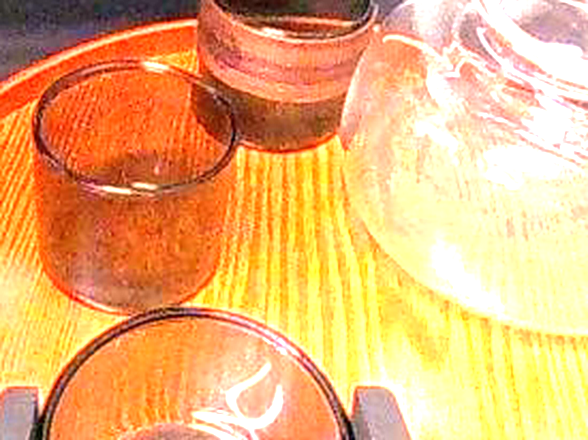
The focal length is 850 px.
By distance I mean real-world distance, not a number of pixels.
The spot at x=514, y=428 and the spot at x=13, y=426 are 6.7 inches apart.
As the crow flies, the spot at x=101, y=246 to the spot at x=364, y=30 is 5.3 inches.
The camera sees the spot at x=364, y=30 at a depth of 12.8 inches.
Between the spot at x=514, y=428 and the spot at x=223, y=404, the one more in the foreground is the spot at x=223, y=404.
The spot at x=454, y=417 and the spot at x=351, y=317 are 1.8 inches apart.
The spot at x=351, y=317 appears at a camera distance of 11.7 inches.
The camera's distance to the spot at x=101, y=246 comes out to 10.3 inches.
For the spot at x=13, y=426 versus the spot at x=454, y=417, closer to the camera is the spot at x=13, y=426.
